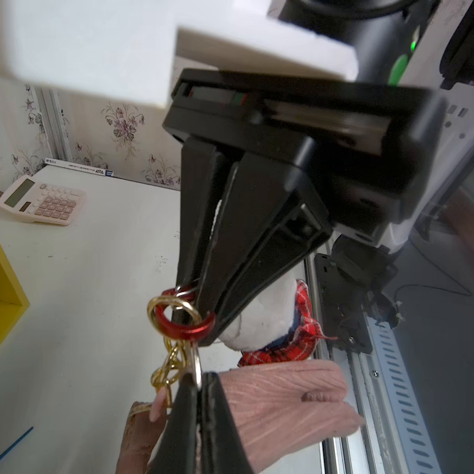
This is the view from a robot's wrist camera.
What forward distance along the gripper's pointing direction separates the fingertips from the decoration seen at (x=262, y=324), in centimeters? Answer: 3.7 cm
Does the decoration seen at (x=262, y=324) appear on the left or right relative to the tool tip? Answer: right
